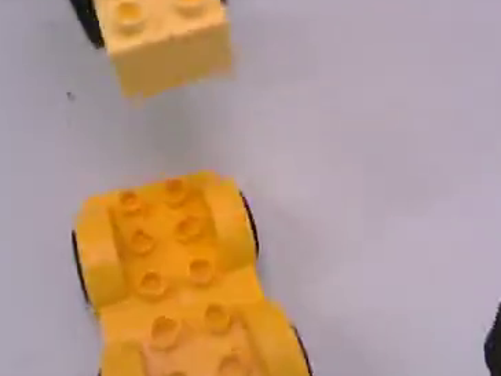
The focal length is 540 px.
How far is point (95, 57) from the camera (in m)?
0.27
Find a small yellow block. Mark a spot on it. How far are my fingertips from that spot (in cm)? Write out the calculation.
Where the fingertips would meet: pixel (236, 335), depth ≈ 9.5 cm
Small yellow block: pixel (158, 6), depth ≈ 14.1 cm
Forward = object depth − fingertip depth = 14.1 − 9.5 = 4.6 cm
Right of the fingertips ≈ -2.0 cm
Down from the fingertips ≈ -6.9 cm
Straight-line distance = √(forward² + right² + down²) = √(4.6² + (-2.0)² + (-6.9)²) = 8.5 cm
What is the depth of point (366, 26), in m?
0.29
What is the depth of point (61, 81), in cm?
25.6
